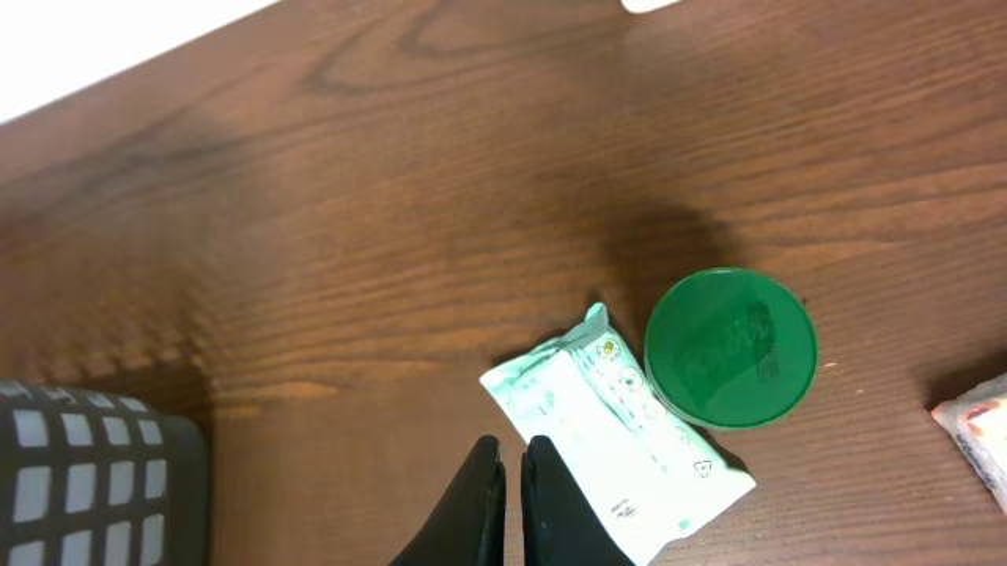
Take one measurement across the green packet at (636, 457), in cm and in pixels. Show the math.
Physical span ≈ 12.6 cm
Opposite edges: (540, 345), (698, 529)
Apparent span = sqrt((698 - 540)^2 + (529 - 345)^2) = 243 px
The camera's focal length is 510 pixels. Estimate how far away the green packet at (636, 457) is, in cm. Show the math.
Depth = focal length * physical span / apparent span = 510 * 12.6 / 243 = 26.4 cm
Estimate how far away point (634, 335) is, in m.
0.298
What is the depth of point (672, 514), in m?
0.261
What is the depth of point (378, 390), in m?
0.335
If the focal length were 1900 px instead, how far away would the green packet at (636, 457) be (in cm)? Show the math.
Depth = focal length * physical span / apparent span = 1900 * 12.6 / 243 = 98.5 cm
